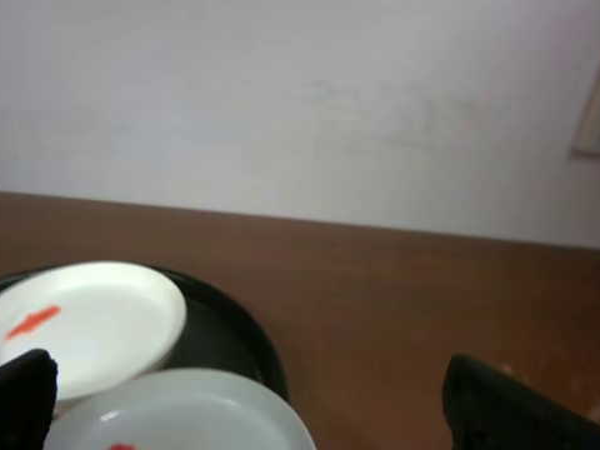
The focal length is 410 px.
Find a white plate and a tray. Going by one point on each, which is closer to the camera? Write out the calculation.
White plate: at (189, 408), depth ≈ 29.2 cm
Tray: at (224, 344), depth ≈ 37.2 cm
Compare the depths: 29.2 < 37.2
Answer: white plate
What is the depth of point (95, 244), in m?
0.541
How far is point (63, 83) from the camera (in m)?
0.603
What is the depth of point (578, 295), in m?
0.472
